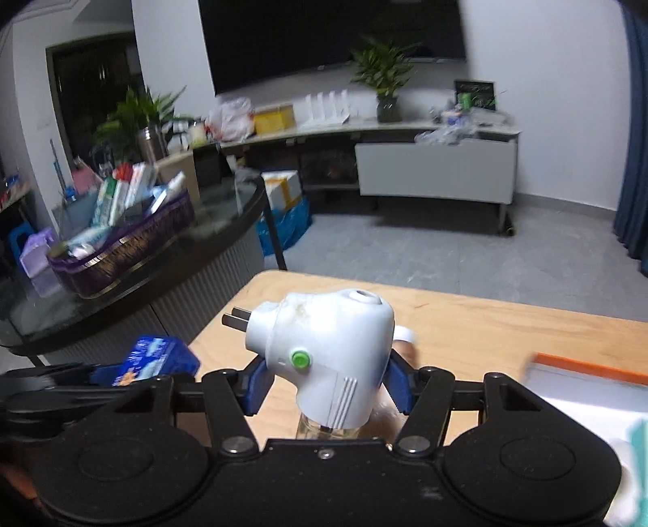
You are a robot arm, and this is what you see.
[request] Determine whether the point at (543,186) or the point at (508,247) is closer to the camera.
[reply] The point at (508,247).
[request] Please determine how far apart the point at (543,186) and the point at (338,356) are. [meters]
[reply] Approx. 1.659 m.
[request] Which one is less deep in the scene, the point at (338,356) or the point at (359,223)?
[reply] The point at (338,356).
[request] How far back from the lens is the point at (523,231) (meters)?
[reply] Approx. 1.125 m.
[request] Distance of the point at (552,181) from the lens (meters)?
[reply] Approx. 1.168 m.
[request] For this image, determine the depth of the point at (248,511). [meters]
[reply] Approx. 0.038 m.
